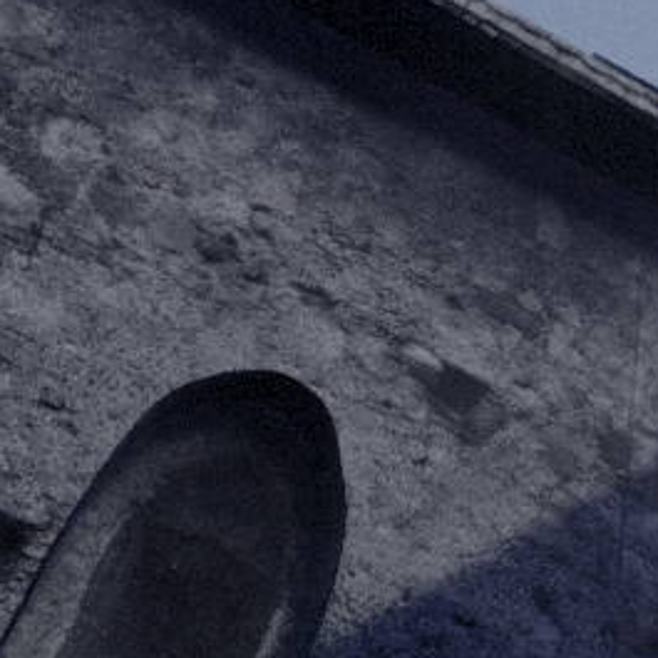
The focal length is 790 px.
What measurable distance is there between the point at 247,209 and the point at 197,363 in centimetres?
77

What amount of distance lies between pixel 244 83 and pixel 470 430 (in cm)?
186

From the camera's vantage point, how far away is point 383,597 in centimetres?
298

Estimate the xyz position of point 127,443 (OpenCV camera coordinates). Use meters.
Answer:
(-0.82, 0.47, 3.15)

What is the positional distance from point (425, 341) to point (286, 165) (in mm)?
992

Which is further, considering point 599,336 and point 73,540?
point 599,336

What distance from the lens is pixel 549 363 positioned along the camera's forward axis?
3.73 meters

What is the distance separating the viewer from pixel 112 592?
2.95m

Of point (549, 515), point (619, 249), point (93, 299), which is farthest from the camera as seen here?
point (619, 249)

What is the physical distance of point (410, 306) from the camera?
3624mm

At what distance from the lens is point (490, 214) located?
400 cm

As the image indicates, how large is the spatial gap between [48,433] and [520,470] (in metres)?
1.93

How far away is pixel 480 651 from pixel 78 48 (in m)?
3.04

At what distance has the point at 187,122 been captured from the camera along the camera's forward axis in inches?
144

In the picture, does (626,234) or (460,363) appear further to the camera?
(626,234)

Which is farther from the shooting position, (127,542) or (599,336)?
(599,336)

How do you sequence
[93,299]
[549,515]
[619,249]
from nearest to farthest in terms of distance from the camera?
[93,299] → [549,515] → [619,249]

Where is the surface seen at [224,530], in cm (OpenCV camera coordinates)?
(-44, 85, 323)

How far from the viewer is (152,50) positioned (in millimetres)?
3777

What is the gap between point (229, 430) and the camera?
344 cm

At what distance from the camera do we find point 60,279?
3.12 meters

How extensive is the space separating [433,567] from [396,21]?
2.43 meters

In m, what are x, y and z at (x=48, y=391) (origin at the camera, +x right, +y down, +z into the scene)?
(-1.06, 0.23, 2.89)
